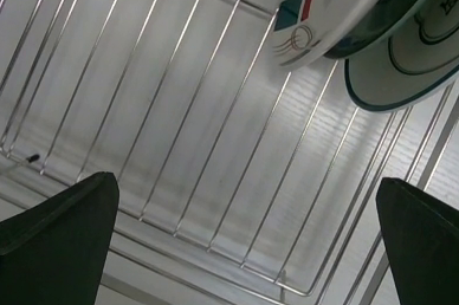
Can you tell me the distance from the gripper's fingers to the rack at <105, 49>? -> Distance is 11.3 in.
